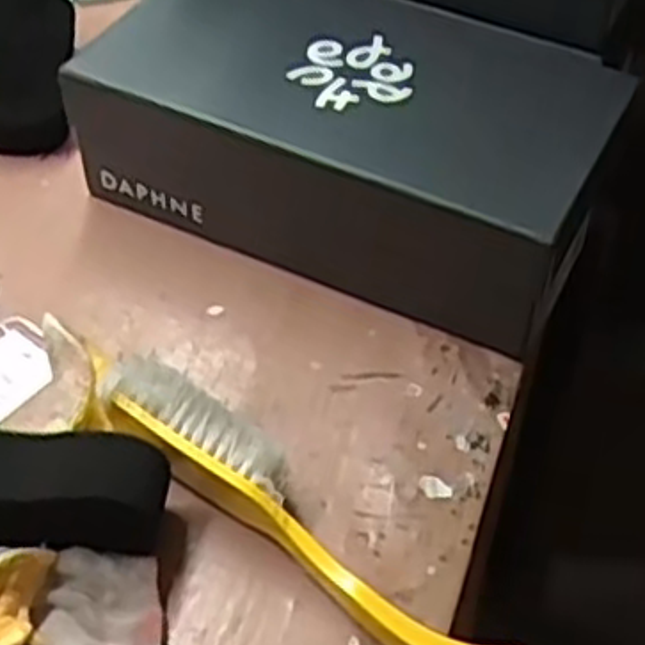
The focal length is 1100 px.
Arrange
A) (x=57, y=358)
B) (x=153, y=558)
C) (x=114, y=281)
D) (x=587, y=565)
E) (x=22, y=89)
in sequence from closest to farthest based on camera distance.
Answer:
1. (x=153, y=558)
2. (x=57, y=358)
3. (x=114, y=281)
4. (x=22, y=89)
5. (x=587, y=565)

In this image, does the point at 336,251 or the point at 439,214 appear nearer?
the point at 439,214

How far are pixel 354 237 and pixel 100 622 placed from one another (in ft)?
0.78

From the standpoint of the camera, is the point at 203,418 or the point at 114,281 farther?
the point at 114,281

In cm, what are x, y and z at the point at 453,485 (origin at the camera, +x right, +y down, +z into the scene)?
(6.6, 8.2, 55.0)

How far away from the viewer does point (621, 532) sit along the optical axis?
110.9 centimetres

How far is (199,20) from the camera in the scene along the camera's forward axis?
638 millimetres

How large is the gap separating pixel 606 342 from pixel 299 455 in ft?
2.79

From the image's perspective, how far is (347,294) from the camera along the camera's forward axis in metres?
0.63

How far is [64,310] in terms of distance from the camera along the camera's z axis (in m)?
0.62

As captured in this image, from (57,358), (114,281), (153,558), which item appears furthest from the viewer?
(114,281)

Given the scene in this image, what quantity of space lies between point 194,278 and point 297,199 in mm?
84

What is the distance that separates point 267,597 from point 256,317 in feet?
0.54

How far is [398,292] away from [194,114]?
14.8 cm

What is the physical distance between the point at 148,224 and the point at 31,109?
0.384ft

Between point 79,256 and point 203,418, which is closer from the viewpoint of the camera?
point 203,418

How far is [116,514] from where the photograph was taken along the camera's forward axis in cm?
48.2

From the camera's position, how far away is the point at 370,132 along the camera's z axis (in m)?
0.61

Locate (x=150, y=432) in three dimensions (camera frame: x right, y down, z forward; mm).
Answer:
(-82, 52, 523)

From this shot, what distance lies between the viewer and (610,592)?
1.18 metres

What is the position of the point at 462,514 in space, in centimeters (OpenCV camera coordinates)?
(6.9, 9.4, 54.0)

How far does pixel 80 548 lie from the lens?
1.647ft

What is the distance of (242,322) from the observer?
613mm
